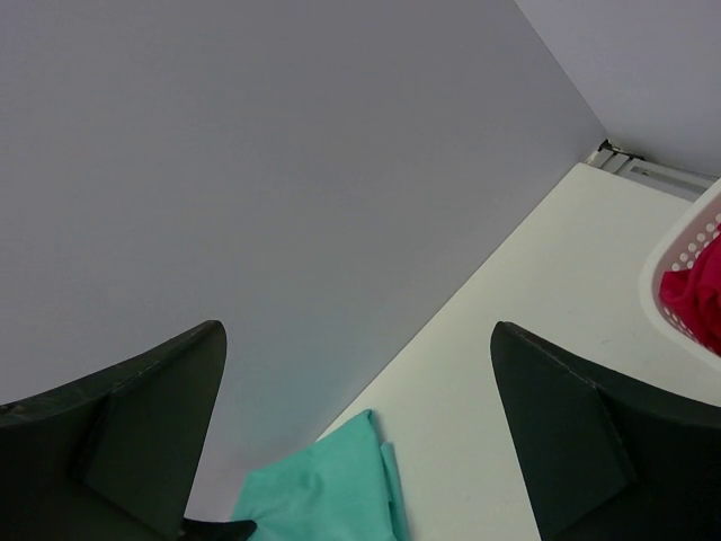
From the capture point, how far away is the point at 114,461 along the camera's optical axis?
8.4 centimetres

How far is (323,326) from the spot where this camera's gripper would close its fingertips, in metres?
0.52

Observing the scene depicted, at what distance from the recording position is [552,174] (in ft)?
2.12

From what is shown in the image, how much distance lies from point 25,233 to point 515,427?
0.56 metres

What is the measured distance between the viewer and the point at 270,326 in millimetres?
642

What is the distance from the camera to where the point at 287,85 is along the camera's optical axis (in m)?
0.50

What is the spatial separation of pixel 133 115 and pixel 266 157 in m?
0.15

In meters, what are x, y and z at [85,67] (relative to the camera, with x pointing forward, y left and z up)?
(0.433, 0.270, 0.200)

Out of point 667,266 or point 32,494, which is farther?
point 667,266

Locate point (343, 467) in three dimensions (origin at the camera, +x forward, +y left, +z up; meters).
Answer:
(0.676, 0.023, -0.303)

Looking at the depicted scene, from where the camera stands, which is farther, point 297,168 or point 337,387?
point 337,387

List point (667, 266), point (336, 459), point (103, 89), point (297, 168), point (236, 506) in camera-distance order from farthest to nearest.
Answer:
point (236, 506)
point (336, 459)
point (297, 168)
point (103, 89)
point (667, 266)

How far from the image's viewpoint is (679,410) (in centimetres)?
7.1

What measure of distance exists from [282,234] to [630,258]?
42.1 cm

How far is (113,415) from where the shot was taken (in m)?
0.08

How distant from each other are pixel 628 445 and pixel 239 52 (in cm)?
50.4

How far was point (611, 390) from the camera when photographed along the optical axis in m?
0.08

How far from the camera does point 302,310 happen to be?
0.64 meters

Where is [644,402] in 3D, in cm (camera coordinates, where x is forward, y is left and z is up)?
(7.6, -5.0, -2.3)

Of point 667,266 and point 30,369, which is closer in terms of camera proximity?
point 667,266

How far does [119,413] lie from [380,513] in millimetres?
570

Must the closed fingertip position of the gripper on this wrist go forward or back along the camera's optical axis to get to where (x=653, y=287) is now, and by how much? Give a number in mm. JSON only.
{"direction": "forward", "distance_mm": 229}

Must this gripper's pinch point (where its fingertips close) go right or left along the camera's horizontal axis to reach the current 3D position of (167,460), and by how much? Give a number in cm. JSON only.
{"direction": "left", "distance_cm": 4.3}

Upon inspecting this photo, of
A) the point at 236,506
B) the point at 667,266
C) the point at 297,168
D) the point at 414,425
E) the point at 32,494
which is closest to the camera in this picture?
the point at 32,494

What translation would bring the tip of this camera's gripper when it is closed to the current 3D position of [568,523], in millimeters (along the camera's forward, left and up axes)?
(-57, -47, -35)

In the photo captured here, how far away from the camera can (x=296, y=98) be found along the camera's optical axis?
1.662ft

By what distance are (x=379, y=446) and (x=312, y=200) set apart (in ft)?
1.19
